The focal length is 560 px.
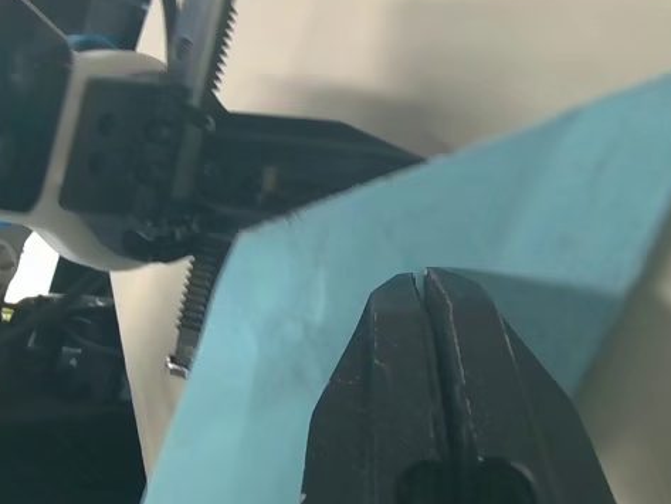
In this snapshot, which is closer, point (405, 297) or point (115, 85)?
point (405, 297)

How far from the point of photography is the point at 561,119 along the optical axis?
4.00 inches

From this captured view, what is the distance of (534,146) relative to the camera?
4.03 inches

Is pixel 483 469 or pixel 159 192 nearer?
pixel 483 469

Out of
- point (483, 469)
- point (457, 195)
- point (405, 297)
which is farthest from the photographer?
point (457, 195)

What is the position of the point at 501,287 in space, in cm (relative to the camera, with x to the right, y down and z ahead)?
(2.9, 0.6, 9.5)

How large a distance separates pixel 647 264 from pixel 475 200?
0.107 ft

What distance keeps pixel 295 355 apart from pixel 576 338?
0.192ft

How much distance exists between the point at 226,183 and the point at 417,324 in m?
0.086

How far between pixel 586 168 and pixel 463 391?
52mm

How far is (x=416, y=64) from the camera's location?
6.68 inches

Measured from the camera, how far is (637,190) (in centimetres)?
8.9

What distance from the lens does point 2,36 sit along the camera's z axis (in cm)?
10.7

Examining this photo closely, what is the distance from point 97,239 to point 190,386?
48 mm

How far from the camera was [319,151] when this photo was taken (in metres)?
0.139

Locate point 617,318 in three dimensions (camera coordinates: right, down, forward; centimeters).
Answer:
(4.6, 1.1, 8.8)

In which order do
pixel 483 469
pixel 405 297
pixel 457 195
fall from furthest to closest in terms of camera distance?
pixel 457 195 > pixel 405 297 > pixel 483 469

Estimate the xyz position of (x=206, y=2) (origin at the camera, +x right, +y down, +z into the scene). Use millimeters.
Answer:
(-33, -65, 143)

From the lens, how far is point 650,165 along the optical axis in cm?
8.9

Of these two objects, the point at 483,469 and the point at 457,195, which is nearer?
the point at 483,469

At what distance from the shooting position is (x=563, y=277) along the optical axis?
9.0 centimetres

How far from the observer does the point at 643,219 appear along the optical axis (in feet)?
0.288

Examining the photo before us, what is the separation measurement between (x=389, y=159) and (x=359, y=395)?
7.7 centimetres
